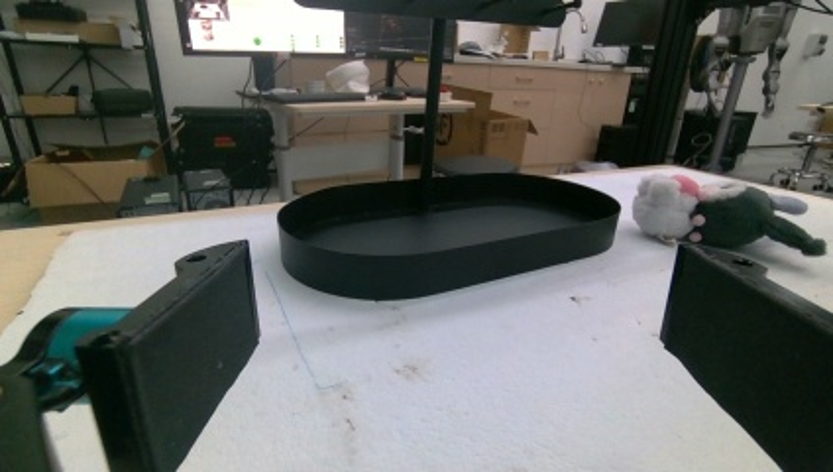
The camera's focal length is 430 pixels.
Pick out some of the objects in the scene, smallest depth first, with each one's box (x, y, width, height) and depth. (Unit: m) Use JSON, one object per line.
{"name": "white desk", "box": [0, 167, 833, 305], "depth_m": 0.211}
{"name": "gray plush toy", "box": [633, 175, 192, 81], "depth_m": 0.346}
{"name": "black computer tower", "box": [118, 175, 63, 43], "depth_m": 1.354}
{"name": "computer monitor", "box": [175, 0, 171, 90], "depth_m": 1.507}
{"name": "black computer tower", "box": [183, 169, 51, 41], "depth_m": 1.530}
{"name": "computer monitor", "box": [344, 12, 112, 75], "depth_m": 1.817}
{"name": "white desk", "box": [269, 98, 204, 103], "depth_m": 1.840}
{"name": "cardboard box", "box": [26, 142, 139, 66], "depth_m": 1.977}
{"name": "cardboard box", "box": [16, 18, 108, 27], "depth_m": 2.200}
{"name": "cardboard box", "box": [20, 94, 59, 22], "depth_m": 2.210}
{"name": "cardboard box", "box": [434, 87, 102, 80], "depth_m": 2.322}
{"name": "black computer tower", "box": [173, 106, 102, 83], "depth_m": 2.564}
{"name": "cardboard box", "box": [499, 24, 39, 29], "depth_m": 3.042}
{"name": "black computer tower", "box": [595, 124, 47, 43], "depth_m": 3.172}
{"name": "wooden cabinet", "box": [291, 59, 340, 114], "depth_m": 3.219}
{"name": "black computer tower", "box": [674, 110, 82, 61], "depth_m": 3.423}

